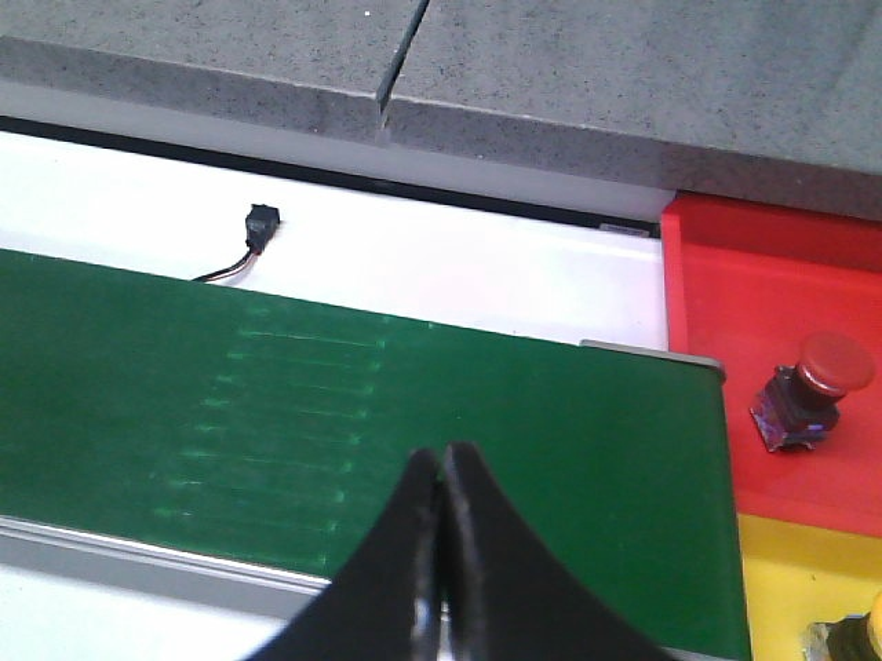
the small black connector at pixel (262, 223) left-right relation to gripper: left
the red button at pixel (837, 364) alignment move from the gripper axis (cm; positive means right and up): (+21, -8)
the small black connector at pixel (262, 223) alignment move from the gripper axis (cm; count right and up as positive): (-13, -4)
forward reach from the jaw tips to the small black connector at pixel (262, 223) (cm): 40
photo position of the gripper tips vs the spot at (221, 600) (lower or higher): higher
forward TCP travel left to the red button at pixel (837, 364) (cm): 24
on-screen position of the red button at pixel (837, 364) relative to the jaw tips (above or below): above
